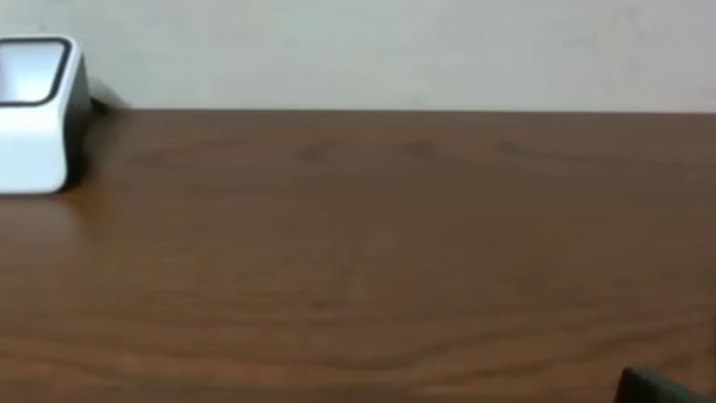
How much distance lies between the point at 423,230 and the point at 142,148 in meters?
0.252

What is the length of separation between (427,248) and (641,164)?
22.6 centimetres

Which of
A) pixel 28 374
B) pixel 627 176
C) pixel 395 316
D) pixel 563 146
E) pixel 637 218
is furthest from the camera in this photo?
pixel 563 146

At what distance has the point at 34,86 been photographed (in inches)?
18.16

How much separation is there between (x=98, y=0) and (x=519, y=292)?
42.9cm

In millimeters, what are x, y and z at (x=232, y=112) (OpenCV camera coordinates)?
(-121, -85, 609)

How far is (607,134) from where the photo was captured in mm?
604

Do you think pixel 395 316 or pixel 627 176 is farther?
pixel 627 176

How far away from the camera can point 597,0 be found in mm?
589

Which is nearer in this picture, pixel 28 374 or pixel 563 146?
pixel 28 374

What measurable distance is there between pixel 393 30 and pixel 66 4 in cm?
29.5

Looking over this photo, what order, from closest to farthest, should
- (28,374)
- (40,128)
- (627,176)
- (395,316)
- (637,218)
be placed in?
1. (28,374)
2. (395,316)
3. (40,128)
4. (637,218)
5. (627,176)

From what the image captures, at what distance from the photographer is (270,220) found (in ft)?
1.484

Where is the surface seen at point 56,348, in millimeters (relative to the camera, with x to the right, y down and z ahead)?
(-163, 80, 331)

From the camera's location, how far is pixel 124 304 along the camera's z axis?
36.6 centimetres

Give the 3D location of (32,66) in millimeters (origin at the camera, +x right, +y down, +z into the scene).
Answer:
(-253, -105, 474)

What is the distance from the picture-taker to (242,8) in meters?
0.568

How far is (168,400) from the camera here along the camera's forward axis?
307 millimetres

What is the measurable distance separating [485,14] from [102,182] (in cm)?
35.7

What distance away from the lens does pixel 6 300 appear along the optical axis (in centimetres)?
35.9

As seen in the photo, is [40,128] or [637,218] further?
[637,218]

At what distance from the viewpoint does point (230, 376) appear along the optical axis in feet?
1.066

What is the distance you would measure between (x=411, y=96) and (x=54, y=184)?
1.085 ft
